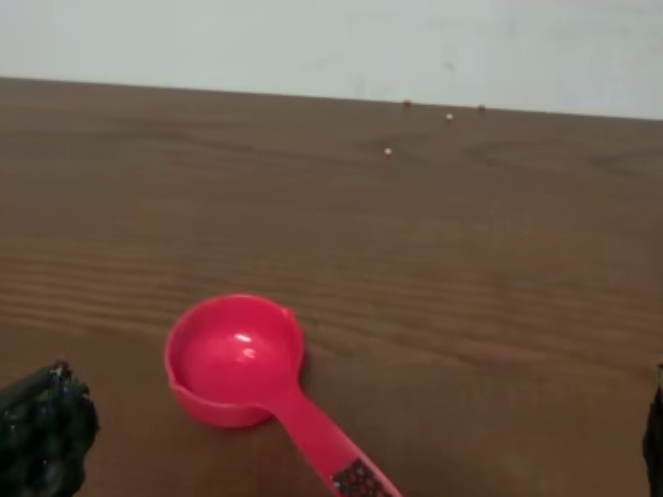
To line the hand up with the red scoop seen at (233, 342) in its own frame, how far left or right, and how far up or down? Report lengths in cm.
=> left 7.1; down 12.6
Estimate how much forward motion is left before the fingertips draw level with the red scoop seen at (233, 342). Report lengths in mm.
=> 169
